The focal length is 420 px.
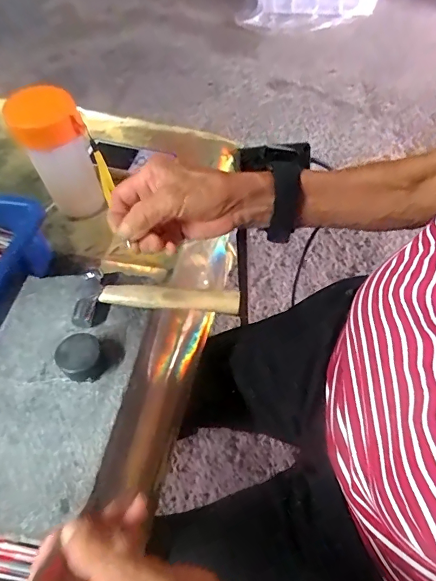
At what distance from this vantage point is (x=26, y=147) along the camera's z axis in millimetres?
477

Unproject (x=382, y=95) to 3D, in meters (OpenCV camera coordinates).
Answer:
(0.631, -0.729, 1.667)

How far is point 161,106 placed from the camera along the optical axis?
5.808 ft

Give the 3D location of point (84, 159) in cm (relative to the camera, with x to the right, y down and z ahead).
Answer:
(-14.9, -14.4, 52.2)

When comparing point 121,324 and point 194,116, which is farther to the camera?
point 194,116

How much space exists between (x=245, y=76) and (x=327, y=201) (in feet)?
5.562

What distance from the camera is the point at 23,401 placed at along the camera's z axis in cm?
36.2

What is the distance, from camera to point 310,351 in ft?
1.531

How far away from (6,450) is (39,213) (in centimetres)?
25.0

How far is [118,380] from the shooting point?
1.204 ft

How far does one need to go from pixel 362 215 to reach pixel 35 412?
1.083 feet

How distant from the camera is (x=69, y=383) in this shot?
0.369 metres

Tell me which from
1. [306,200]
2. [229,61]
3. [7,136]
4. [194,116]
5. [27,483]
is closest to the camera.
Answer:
[27,483]

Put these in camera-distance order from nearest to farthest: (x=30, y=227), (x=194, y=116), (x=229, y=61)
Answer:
1. (x=30, y=227)
2. (x=194, y=116)
3. (x=229, y=61)

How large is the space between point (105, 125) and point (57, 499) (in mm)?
535

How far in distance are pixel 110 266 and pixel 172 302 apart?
0.498 ft

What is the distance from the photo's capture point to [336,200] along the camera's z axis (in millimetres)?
375

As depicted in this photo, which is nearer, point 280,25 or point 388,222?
point 388,222

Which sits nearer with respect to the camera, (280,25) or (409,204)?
(409,204)

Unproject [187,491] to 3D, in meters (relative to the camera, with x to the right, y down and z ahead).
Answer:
(-0.064, 0.428, 0.850)

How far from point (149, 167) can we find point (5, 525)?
294 mm

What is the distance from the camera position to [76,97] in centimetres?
192.0

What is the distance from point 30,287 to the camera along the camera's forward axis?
435mm
